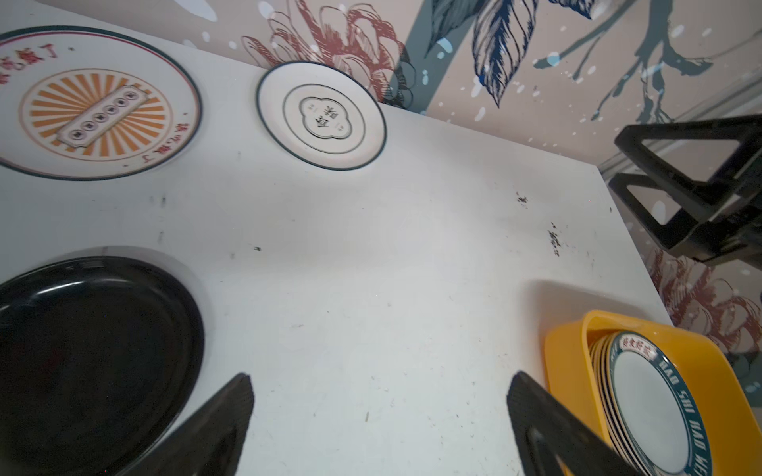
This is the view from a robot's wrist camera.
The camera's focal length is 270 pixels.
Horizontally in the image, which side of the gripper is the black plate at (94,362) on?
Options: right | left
left
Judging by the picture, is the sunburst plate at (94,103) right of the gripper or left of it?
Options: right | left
left
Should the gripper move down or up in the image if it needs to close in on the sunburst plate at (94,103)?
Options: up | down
up
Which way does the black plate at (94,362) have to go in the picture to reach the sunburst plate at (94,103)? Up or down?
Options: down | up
up
